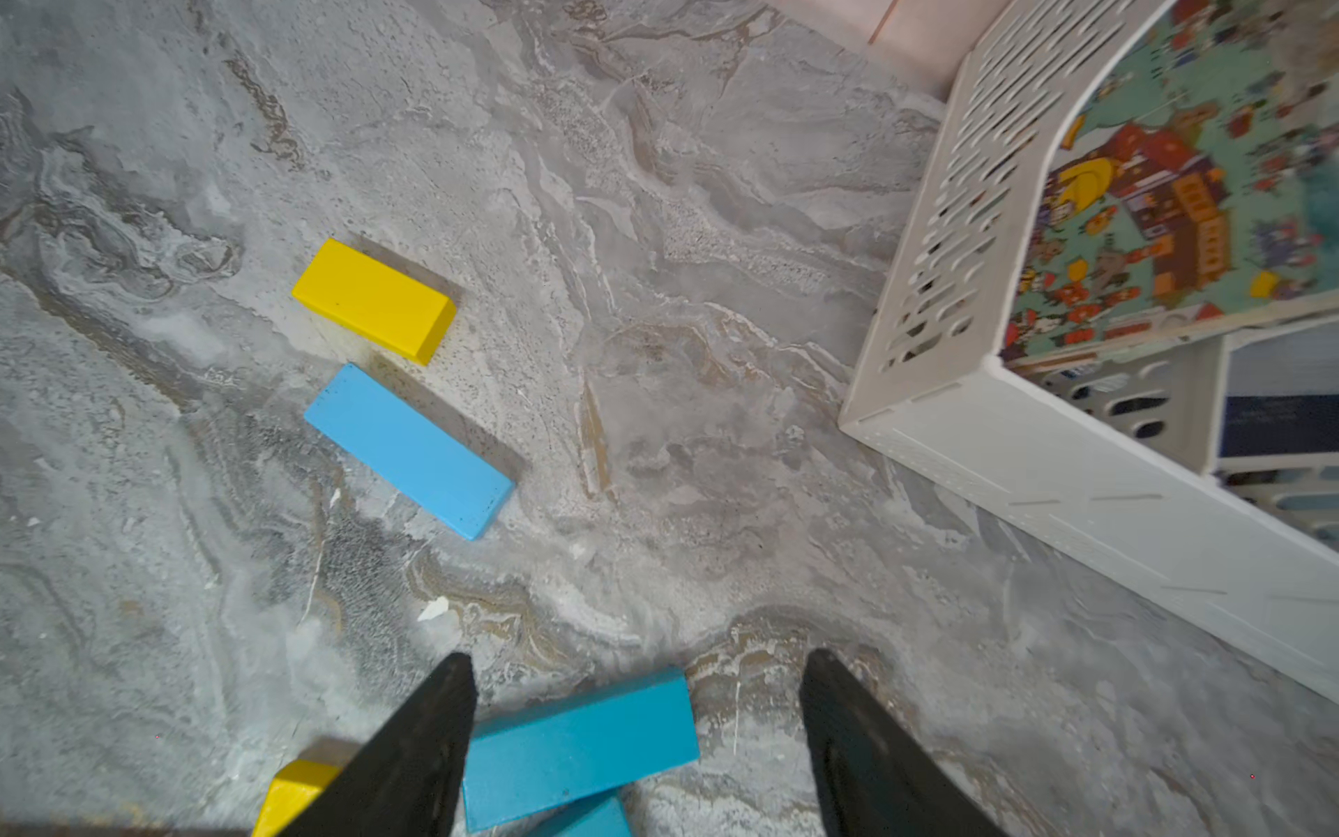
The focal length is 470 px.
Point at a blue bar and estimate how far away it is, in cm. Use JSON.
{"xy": [369, 423], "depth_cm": 19.8}
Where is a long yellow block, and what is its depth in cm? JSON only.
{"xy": [351, 289], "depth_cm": 20.9}
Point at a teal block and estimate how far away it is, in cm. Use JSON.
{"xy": [555, 754], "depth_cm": 18.0}
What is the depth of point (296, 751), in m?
0.18
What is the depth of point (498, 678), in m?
0.20
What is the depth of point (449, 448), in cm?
19.9
